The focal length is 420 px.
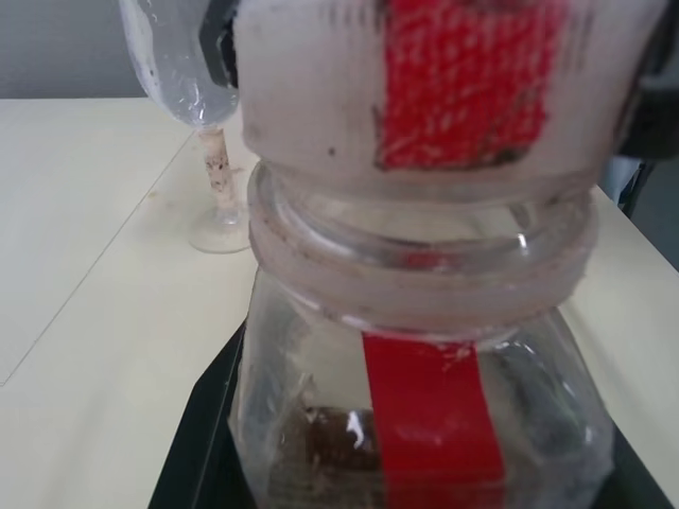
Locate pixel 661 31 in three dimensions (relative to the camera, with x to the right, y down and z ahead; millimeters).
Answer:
(85, -60, 108)

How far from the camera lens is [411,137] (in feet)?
0.457

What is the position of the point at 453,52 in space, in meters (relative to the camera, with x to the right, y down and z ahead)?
(0.030, -0.053, 0.107)

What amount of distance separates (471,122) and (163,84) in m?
0.178

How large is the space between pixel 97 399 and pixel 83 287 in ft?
0.322

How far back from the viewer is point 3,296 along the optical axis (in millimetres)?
277

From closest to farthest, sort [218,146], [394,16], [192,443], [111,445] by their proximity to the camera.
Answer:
[192,443] < [394,16] < [111,445] < [218,146]

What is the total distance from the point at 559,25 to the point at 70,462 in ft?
0.820

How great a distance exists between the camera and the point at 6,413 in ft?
0.688

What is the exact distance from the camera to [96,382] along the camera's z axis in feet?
0.732

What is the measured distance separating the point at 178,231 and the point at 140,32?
0.154m

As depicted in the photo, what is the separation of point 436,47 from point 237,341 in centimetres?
8.7

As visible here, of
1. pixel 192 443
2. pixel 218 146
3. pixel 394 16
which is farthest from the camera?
pixel 218 146

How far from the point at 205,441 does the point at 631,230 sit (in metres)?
0.369

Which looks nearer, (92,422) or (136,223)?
(92,422)

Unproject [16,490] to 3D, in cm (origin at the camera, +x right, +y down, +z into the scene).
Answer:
(-14.1, 10.2, 18.0)

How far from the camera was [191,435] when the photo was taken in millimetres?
62

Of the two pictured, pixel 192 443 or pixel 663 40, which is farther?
pixel 663 40

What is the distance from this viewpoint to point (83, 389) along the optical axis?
220mm

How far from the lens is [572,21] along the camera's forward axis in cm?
10.2

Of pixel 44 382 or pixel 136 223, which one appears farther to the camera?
pixel 136 223

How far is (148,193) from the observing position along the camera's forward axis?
37.4cm

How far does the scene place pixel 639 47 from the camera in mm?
109
